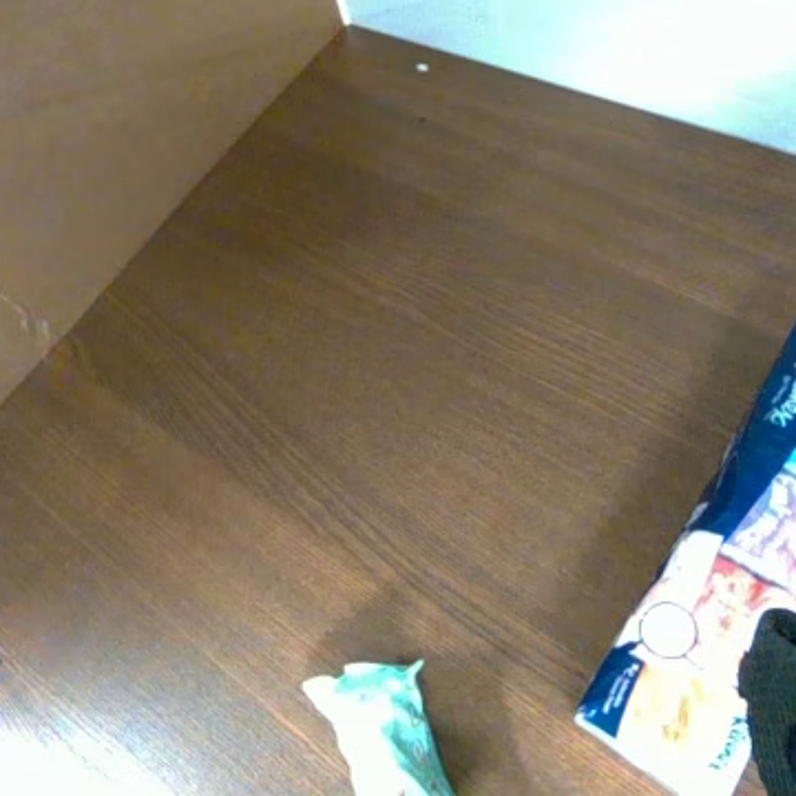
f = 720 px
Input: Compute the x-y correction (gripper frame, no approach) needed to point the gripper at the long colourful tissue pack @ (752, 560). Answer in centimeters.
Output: You'd move 17.7 centimeters to the right and 15.6 centimeters down.
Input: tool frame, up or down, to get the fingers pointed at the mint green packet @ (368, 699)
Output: In the gripper's own frame, pointing straight at the mint green packet @ (368, 699) requires the gripper to move down.
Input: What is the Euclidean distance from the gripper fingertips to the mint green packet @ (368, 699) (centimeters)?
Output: I estimate 30.8 centimeters.
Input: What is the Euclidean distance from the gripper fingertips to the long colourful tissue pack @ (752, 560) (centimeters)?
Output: I estimate 31.8 centimeters.
